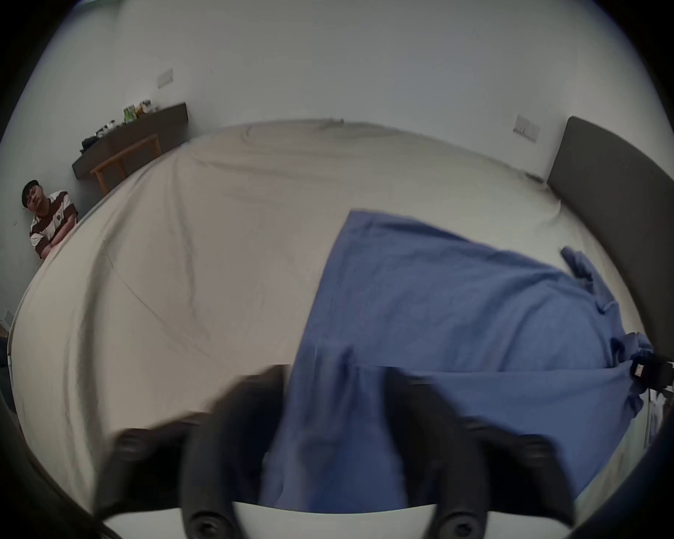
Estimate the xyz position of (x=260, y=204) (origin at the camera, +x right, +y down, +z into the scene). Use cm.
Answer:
(-11.5, -9.8, 29.3)

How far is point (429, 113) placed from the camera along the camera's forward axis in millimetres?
783

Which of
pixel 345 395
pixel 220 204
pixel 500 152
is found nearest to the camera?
pixel 345 395

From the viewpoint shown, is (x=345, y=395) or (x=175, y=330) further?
(x=175, y=330)

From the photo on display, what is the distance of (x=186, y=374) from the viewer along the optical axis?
12.7 cm

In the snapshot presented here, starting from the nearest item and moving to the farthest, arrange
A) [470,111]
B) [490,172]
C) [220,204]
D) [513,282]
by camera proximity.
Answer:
[513,282] → [220,204] → [490,172] → [470,111]

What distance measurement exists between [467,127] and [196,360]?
1.28m

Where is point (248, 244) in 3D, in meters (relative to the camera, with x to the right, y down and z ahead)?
(-0.104, -0.030, 0.232)

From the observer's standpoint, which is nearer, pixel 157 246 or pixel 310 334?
pixel 310 334

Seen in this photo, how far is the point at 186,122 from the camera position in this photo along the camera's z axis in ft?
3.08

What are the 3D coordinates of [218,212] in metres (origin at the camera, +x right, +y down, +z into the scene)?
(-0.180, -0.088, 0.279)

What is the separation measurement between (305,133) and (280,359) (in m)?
0.79

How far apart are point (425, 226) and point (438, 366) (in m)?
0.18

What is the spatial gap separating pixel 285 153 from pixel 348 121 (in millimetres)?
657

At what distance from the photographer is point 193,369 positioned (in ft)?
0.43

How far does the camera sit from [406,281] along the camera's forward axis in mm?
204

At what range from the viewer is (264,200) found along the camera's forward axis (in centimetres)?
30.2

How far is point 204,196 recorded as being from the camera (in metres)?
0.32

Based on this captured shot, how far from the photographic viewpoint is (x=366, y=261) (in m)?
0.22

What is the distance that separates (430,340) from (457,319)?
39 mm

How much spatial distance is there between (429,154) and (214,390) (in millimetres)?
764

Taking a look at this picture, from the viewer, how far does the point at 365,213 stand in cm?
28.3

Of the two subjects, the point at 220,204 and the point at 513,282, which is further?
the point at 220,204
